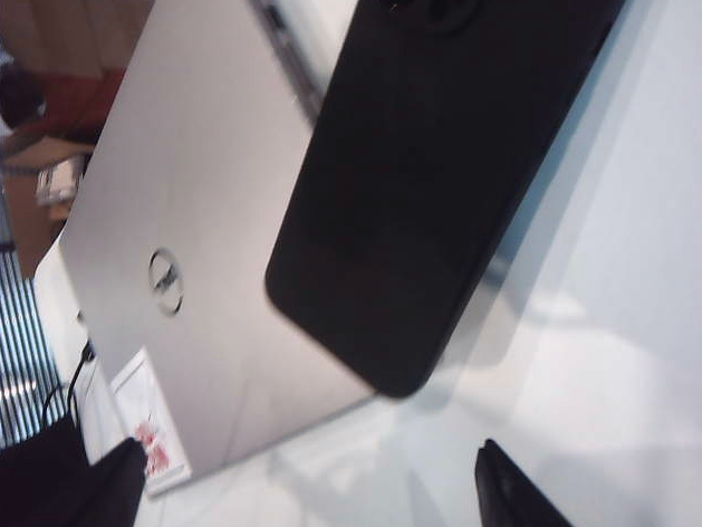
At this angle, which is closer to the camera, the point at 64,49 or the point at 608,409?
the point at 608,409

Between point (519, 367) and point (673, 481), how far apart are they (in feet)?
0.177

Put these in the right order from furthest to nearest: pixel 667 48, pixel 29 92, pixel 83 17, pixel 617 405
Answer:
1. pixel 83 17
2. pixel 29 92
3. pixel 617 405
4. pixel 667 48

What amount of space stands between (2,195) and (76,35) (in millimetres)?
889

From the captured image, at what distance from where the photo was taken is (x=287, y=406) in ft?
0.820

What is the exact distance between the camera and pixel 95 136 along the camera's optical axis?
1719mm

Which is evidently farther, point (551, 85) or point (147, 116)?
point (147, 116)

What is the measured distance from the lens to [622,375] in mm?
154

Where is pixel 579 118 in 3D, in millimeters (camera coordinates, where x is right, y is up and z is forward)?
(68, 43, 151)

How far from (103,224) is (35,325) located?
1937 millimetres

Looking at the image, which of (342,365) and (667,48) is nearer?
(667,48)

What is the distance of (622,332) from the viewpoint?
152 mm

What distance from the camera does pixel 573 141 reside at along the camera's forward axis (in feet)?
0.503

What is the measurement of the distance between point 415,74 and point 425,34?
12 millimetres

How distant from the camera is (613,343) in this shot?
154mm

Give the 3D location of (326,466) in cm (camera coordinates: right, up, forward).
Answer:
(-1.3, -10.6, 26.7)

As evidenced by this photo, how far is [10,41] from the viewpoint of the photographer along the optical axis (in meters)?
1.261

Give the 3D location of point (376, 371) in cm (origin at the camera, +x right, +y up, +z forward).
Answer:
(1.0, -4.0, 18.8)

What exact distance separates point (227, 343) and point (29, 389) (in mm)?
2062

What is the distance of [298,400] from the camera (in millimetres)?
242

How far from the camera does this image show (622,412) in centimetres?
15.5

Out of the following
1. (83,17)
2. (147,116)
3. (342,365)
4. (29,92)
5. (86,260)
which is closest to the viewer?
(342,365)

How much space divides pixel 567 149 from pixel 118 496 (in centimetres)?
14.6
